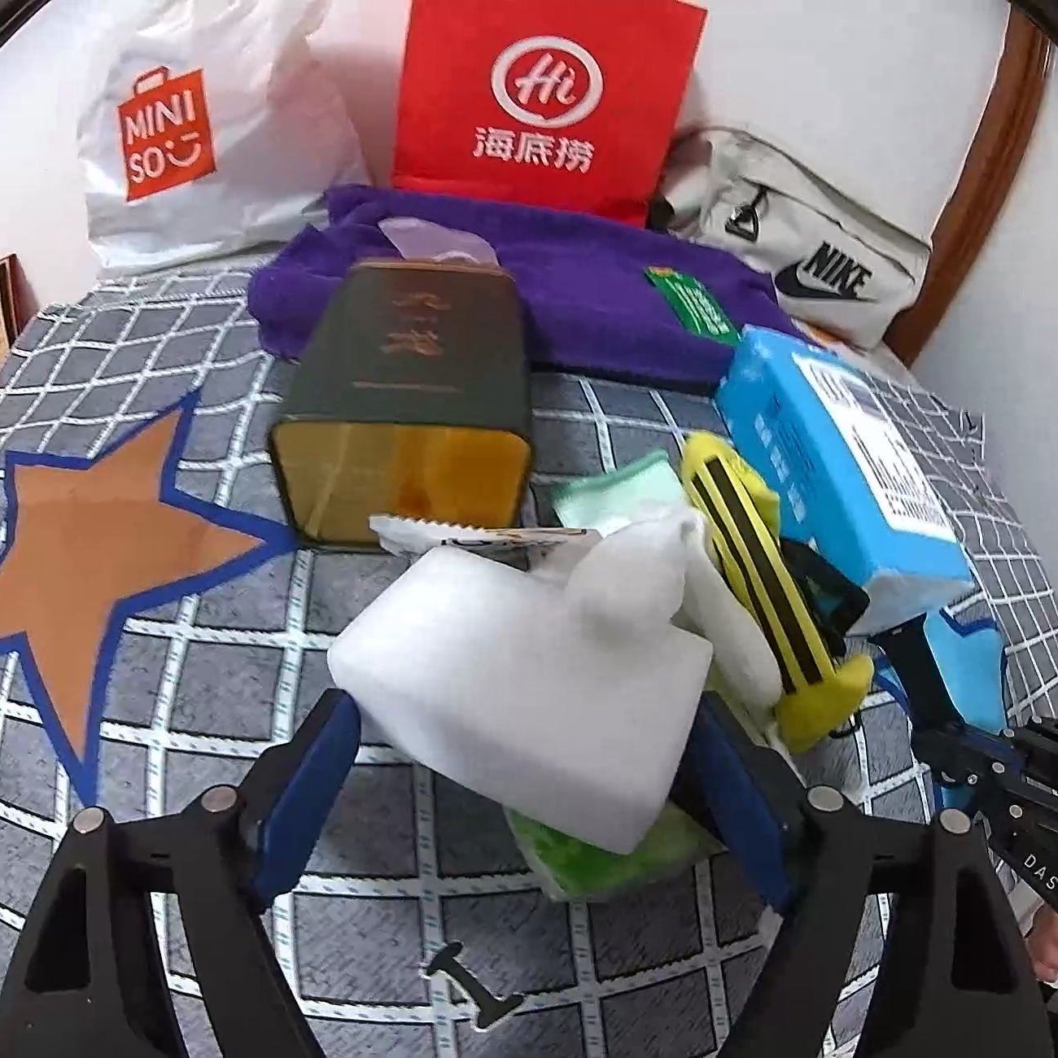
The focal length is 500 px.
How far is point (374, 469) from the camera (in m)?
0.144
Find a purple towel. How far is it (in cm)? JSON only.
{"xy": [594, 313], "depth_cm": 23.5}
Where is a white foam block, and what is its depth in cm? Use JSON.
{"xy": [562, 718], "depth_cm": 10.0}
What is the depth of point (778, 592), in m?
0.132
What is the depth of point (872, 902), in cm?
12.8
